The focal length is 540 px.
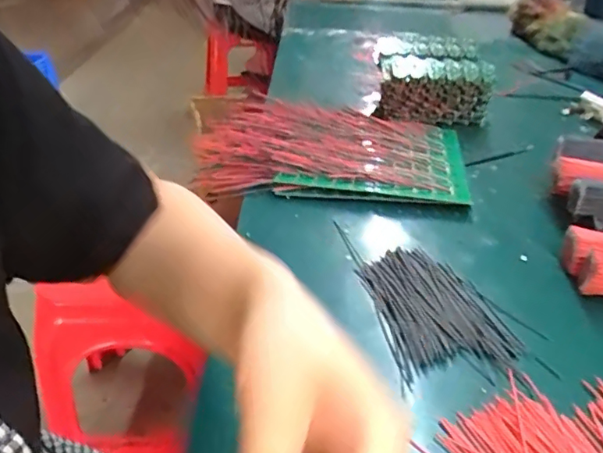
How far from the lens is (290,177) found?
57.7 centimetres

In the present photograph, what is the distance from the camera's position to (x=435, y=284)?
0.454m

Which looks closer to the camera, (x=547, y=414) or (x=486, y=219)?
(x=547, y=414)

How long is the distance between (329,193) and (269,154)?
8.3 cm

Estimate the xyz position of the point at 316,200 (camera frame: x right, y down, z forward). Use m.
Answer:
(0.016, -0.028, 0.569)

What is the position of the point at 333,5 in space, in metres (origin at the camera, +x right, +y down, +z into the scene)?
(0.075, -0.515, 1.251)

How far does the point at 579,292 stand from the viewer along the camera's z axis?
462 millimetres

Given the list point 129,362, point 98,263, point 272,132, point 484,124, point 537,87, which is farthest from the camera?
point 129,362

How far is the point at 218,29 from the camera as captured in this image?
6.506 feet

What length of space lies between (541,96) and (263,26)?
4.289ft

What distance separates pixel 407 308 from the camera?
1.410 feet

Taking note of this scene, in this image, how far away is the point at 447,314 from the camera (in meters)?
0.425

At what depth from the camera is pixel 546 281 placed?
47.9cm

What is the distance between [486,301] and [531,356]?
0.205 feet

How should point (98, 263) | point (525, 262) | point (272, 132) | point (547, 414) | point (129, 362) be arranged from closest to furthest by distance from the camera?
point (98, 263), point (547, 414), point (525, 262), point (272, 132), point (129, 362)

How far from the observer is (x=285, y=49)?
1.054m

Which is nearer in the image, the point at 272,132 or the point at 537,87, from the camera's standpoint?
the point at 272,132

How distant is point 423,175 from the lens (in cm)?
59.2

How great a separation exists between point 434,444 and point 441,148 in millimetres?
403

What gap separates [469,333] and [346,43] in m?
0.748

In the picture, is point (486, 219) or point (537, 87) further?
point (537, 87)

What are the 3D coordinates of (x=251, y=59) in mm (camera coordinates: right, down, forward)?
(-191, -639, 2060)

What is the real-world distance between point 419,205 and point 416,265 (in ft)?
0.366
